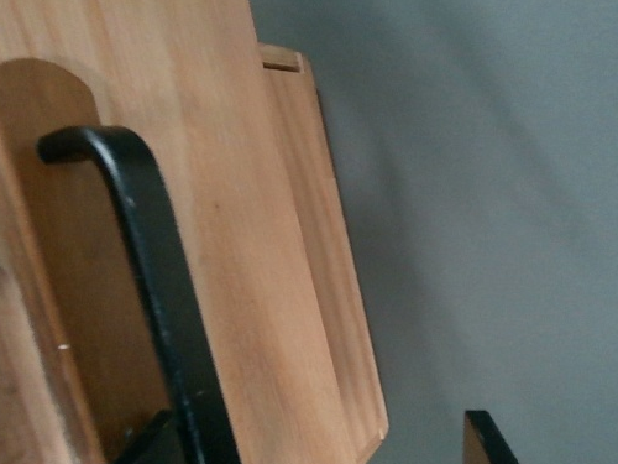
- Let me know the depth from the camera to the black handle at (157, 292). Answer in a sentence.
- The range from the camera to the black handle at (157, 292) is 11.6 centimetres.
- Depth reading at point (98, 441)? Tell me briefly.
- Measured from the camera, point (98, 441) is 13.3 centimetres away.
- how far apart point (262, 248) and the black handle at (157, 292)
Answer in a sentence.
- Going straight from point (262, 248) to the black handle at (157, 292) covers 9.8 centimetres.
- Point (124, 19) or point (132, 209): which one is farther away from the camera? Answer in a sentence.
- Of point (124, 19) and point (132, 209), the camera is farther from point (124, 19).
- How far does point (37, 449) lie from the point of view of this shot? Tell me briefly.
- Point (37, 449) has a depth from the camera of 13.2 centimetres.
